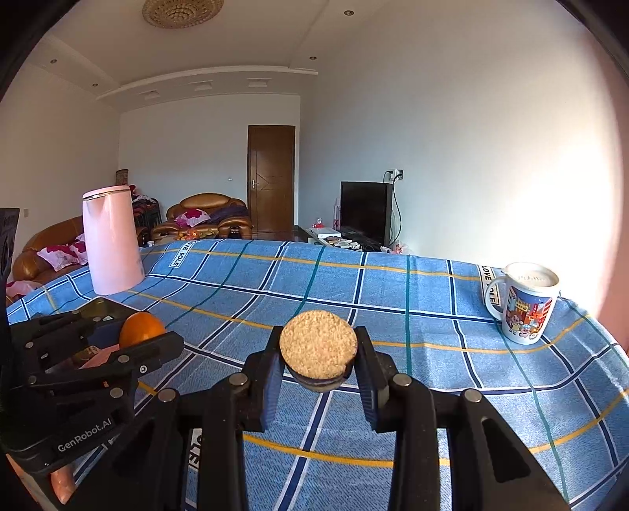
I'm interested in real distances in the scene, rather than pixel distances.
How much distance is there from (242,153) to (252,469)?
4476 mm

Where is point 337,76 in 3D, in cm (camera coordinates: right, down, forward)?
(24.6, -233.6, 220.9)

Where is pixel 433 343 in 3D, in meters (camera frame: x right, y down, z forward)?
(0.141, 0.089, 0.262)

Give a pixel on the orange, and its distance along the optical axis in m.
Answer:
(140,328), 0.120 m

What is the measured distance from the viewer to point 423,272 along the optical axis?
37.5cm

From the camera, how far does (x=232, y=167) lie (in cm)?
380.6

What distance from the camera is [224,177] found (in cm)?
381.6

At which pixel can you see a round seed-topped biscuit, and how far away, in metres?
(317,342), 0.099 metres

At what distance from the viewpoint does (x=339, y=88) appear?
2232 millimetres

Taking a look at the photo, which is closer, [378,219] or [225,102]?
[378,219]

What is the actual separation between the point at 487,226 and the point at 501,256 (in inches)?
6.41

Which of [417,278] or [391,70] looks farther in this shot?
[391,70]

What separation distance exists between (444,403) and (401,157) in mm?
1780

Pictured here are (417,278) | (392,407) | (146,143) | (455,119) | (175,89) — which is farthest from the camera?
(146,143)

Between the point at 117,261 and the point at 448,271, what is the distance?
2.055 feet

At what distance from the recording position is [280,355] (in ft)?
0.322

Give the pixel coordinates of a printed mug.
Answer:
(525,300)

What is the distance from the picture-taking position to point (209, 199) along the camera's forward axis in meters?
3.509

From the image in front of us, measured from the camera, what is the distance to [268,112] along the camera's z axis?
366.3 centimetres

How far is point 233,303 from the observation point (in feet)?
1.178
